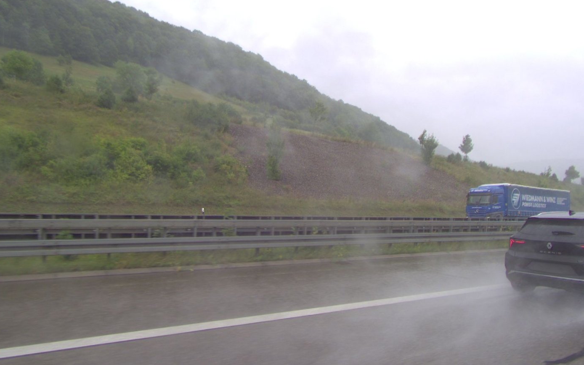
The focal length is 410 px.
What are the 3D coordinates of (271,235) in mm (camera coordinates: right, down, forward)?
(-595, 1405, 11387)

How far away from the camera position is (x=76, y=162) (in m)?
32.3

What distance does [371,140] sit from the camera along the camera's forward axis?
76841 mm

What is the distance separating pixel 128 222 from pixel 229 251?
2681 mm

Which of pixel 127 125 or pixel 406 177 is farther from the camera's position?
pixel 406 177

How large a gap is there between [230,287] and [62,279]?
13.2ft

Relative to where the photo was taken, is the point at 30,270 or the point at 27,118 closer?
the point at 30,270

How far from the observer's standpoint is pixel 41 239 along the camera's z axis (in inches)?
325

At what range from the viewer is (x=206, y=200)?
34733 mm

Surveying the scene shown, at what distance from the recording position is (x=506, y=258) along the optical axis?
6.35m

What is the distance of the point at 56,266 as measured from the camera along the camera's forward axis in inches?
333

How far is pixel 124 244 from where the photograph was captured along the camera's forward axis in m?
9.24

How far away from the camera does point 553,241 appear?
19.7 feet

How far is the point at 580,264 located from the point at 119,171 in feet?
109

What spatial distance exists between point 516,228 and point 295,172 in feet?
139

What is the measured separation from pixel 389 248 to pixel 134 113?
42346 millimetres

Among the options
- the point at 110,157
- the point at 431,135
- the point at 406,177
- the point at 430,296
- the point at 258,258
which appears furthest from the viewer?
the point at 431,135

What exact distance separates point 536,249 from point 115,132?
42.4 m

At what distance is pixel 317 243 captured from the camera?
42.0ft

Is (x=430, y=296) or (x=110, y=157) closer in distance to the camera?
(x=430, y=296)

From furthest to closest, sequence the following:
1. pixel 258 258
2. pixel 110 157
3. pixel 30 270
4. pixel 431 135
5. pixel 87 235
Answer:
pixel 431 135, pixel 110 157, pixel 258 258, pixel 87 235, pixel 30 270

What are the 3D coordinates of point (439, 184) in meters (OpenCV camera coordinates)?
(22.30, 0.32, 64.86)

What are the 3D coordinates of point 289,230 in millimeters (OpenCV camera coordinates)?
(-98, 1565, 14063)
